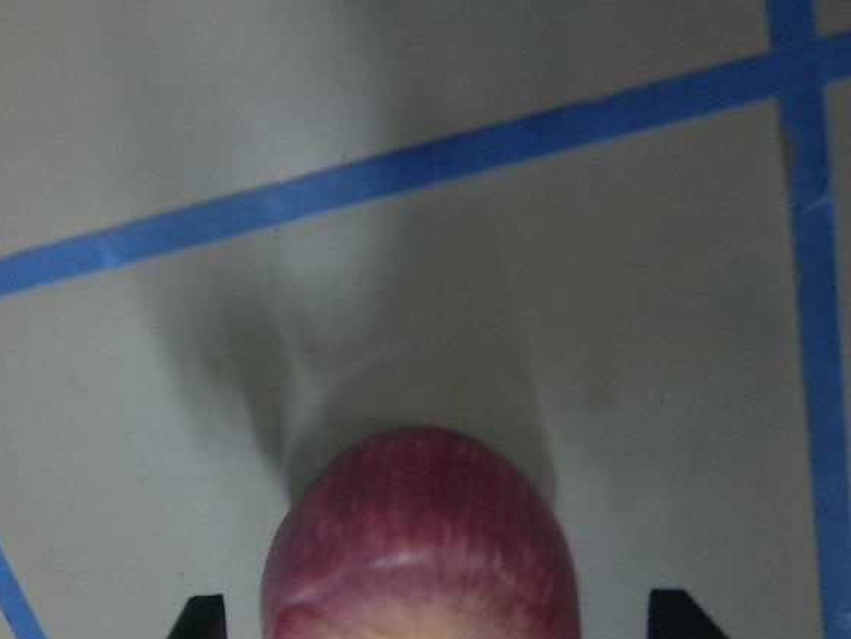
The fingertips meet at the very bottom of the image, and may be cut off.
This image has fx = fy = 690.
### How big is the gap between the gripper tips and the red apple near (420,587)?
2.0 centimetres

